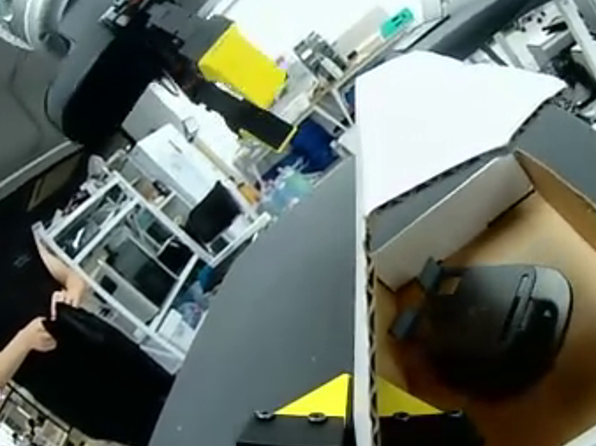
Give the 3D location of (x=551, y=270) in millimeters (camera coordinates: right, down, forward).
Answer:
(127, 23, 156)

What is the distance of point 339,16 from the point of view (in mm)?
4131

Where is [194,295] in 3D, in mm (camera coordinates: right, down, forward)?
(-984, 660, 3372)

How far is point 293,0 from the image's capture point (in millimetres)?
4137

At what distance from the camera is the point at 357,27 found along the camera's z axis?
13.504 feet

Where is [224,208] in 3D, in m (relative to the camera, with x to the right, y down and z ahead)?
(-0.337, -0.066, 1.689)

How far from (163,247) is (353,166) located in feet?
11.122

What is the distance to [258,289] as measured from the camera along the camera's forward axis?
570 mm

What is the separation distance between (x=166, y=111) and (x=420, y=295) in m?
4.953

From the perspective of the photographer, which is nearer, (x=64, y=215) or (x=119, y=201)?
(x=64, y=215)

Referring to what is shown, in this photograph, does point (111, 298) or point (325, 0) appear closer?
point (111, 298)

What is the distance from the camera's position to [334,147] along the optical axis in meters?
4.473

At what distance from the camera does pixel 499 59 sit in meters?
1.130

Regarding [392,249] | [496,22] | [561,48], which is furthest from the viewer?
[561,48]

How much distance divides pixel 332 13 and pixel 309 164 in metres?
1.980

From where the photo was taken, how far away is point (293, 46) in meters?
4.457

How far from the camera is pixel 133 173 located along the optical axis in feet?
13.145

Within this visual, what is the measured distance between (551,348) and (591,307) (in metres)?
0.029

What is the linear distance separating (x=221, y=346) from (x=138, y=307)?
9.097ft

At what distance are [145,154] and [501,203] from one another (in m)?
4.244

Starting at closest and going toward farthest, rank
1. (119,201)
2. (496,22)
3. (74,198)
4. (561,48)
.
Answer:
(496,22) < (561,48) < (74,198) < (119,201)

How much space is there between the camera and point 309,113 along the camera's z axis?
14.803ft

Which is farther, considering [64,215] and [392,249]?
[64,215]
